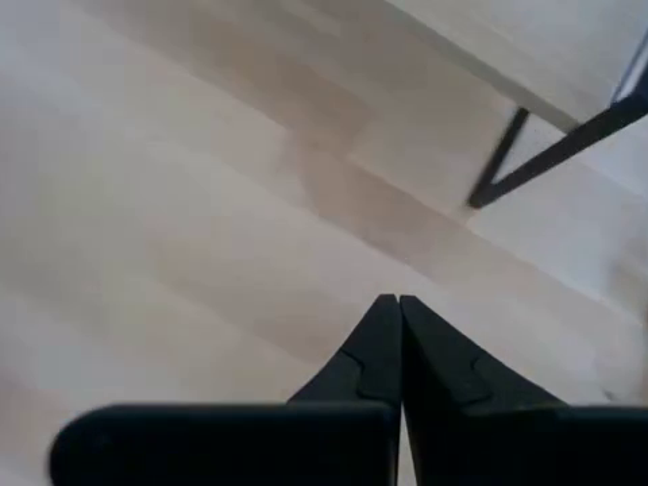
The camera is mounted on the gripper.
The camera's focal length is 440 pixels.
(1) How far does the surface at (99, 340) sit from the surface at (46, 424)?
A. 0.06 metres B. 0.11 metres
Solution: A. 0.06 metres
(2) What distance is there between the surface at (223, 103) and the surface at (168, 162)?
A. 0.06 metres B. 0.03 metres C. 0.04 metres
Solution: A. 0.06 metres
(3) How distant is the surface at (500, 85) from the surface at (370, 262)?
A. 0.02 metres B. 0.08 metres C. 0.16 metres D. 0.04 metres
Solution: C. 0.16 metres
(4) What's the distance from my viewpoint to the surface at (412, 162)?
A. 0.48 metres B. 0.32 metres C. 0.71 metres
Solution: B. 0.32 metres
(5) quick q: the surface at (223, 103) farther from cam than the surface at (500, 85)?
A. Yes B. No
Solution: A. Yes
